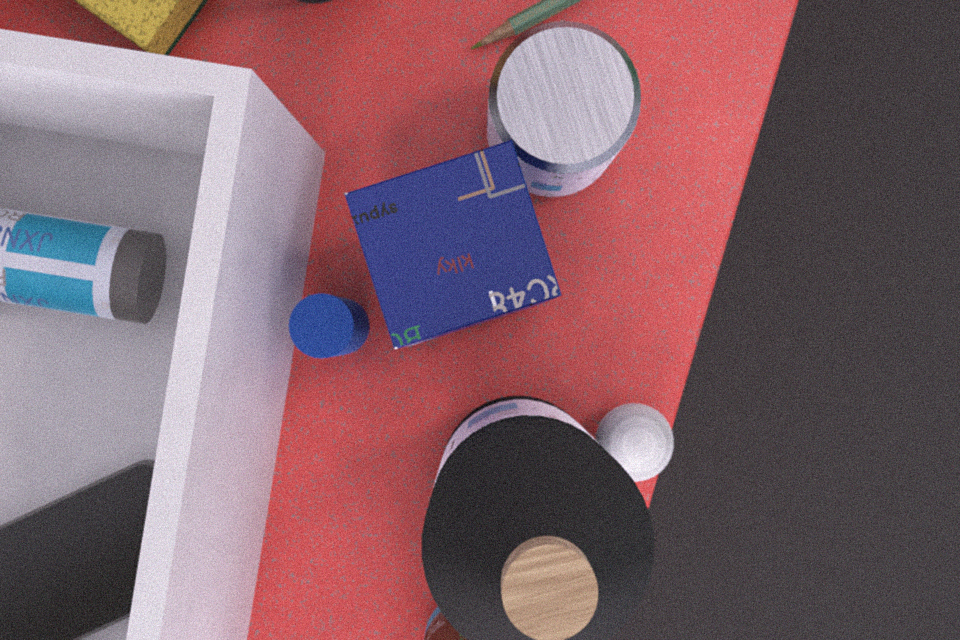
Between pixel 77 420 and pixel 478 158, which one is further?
pixel 77 420

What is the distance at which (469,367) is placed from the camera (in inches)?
26.80

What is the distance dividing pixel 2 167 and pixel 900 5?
39.82 inches

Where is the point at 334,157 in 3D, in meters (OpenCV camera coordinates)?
(-0.083, -0.093, 0.682)

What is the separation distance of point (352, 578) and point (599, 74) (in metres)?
0.315

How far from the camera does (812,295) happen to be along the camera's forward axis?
1315mm

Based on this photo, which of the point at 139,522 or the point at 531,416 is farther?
the point at 139,522

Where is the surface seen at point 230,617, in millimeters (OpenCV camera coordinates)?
(-129, 153, 613)

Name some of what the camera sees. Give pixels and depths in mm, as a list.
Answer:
- box [453,245]: 493 mm
- can [563,104]: 572 mm

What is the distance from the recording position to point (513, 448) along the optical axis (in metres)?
0.439

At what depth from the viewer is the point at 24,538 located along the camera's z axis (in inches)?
26.33

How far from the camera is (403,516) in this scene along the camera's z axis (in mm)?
680

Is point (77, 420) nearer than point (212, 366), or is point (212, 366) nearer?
point (212, 366)

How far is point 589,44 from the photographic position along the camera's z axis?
0.572 metres

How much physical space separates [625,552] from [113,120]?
33.8 cm

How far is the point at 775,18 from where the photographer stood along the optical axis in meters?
0.682

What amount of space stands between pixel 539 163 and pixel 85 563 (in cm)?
34.2

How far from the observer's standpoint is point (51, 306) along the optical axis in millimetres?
643
